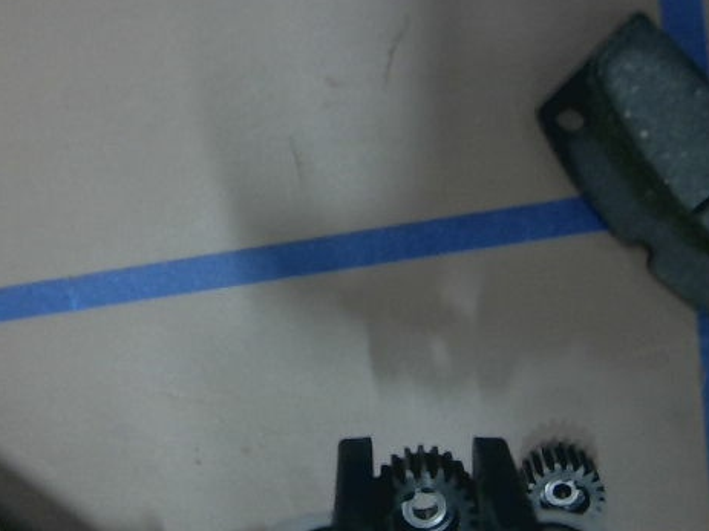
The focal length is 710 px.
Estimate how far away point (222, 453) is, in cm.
20.6
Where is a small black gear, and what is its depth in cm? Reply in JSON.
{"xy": [432, 507], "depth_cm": 13.4}
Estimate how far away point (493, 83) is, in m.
0.178
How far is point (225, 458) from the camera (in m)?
0.206
